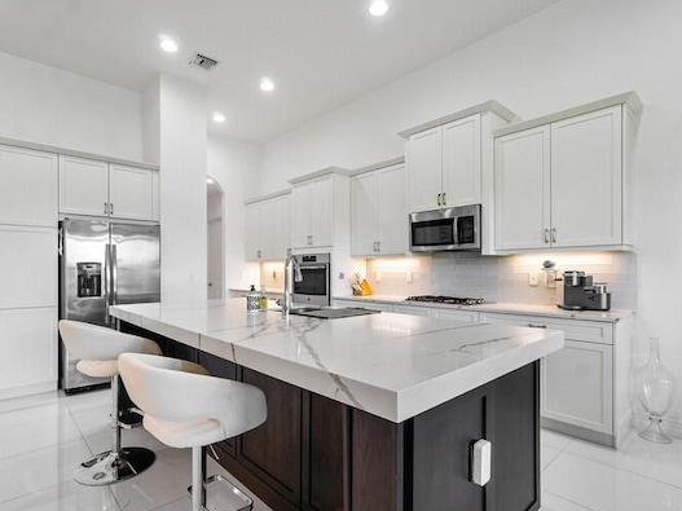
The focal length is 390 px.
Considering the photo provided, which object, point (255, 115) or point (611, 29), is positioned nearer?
point (611, 29)

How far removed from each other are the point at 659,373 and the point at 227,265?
532 cm

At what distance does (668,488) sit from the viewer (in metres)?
2.16

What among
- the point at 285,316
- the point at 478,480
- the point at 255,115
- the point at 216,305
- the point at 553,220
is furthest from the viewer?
the point at 255,115

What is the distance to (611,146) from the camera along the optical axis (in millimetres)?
2889

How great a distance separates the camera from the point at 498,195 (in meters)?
3.48

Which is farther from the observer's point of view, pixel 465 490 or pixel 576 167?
pixel 576 167

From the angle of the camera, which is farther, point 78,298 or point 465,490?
point 78,298

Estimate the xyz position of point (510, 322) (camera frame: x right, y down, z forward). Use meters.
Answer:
(1.31, 0.53, 3.11)

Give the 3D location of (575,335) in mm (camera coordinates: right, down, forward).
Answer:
(1626, 562, 2808)

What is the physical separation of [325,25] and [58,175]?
2.99 m

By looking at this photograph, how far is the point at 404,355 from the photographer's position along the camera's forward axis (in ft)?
3.91

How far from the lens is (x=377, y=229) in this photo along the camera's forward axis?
455 cm

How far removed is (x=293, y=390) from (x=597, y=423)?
2.25 meters

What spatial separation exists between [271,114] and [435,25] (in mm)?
2645

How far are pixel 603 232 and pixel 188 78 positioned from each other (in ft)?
14.7

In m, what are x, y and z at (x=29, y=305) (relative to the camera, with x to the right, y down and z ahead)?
(-2.97, 0.48, 3.54)

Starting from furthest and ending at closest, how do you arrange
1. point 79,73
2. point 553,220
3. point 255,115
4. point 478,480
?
point 255,115 → point 79,73 → point 553,220 → point 478,480

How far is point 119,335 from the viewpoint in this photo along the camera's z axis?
2103mm

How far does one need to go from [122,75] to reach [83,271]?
92.3 inches

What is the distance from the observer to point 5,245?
11.3 ft

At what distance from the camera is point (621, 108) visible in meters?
2.84

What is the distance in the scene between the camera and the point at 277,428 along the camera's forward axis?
1.76m
